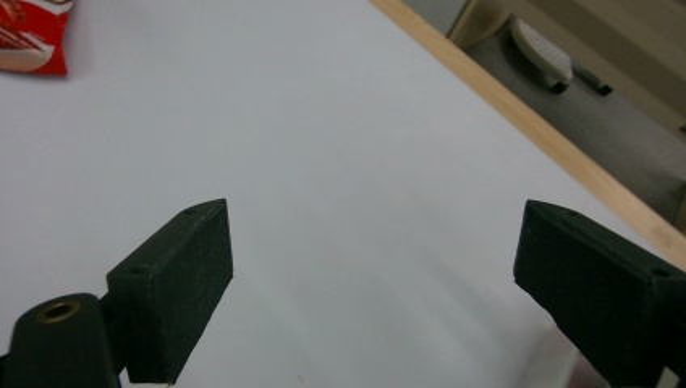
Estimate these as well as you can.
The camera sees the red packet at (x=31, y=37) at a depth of 23.8 centimeters.
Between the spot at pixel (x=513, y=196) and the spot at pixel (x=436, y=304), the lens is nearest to the spot at pixel (x=436, y=304).
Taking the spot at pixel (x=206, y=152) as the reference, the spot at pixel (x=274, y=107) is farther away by 4.2 centimeters.
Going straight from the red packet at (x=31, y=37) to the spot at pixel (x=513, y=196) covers 39.3 centimeters.
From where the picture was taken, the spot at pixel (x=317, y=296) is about 22.3 centimeters away.
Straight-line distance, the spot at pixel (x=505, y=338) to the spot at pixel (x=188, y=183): 24.4 centimeters.
